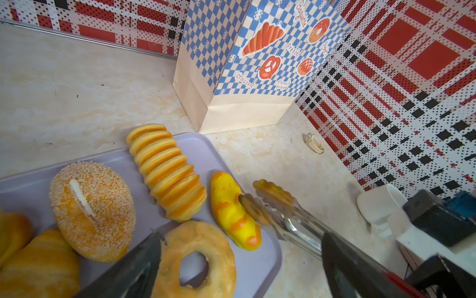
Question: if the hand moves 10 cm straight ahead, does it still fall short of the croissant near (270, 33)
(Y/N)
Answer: Y

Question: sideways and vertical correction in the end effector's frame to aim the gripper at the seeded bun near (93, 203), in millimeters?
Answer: Left by 143 mm and down by 31 mm

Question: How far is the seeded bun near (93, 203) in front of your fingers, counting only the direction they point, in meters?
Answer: 0.063 m

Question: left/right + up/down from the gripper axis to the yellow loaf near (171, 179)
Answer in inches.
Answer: Left by 3.7 in and down by 2.0 in

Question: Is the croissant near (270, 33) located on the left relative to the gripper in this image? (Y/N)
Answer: N

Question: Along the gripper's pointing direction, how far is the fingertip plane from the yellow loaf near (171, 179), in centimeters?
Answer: 12.4 cm

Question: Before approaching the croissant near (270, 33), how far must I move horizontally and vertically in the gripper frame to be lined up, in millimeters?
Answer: Right by 46 mm and up by 117 mm

